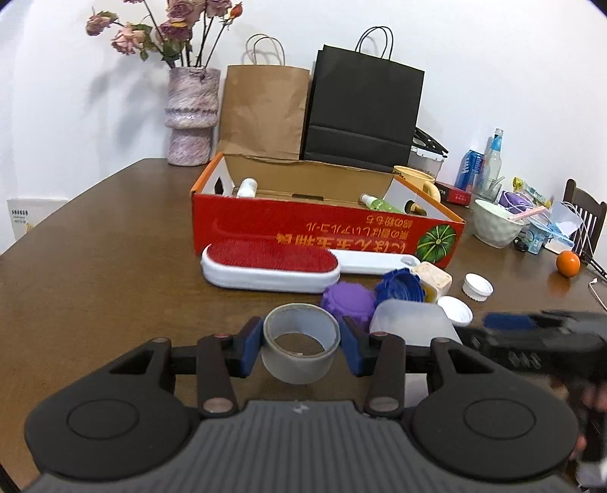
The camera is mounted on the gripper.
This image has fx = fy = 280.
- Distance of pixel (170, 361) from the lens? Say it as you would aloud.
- Nine centimetres.
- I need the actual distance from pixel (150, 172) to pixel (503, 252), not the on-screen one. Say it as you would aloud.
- Seventy-seven centimetres.
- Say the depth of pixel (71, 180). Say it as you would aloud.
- Sixty-nine centimetres.
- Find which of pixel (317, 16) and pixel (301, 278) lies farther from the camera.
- Pixel (317, 16).
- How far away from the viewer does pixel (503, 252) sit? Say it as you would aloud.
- Forty-seven centimetres.
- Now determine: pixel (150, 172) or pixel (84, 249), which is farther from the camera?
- Pixel (150, 172).
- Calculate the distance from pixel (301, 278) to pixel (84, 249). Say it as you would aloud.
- Twenty-six centimetres.
